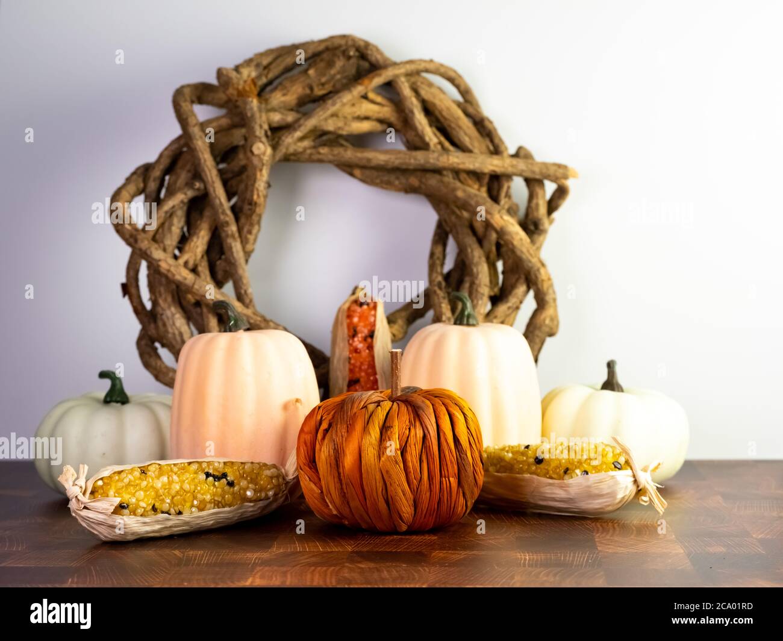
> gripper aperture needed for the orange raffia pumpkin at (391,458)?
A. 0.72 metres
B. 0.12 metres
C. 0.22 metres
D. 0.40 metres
B. 0.12 metres
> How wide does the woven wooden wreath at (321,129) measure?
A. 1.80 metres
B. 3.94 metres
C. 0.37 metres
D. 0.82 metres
C. 0.37 metres
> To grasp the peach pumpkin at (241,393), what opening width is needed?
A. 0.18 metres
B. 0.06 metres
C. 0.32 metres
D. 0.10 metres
D. 0.10 metres
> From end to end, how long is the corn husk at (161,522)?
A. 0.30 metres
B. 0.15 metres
B. 0.15 metres
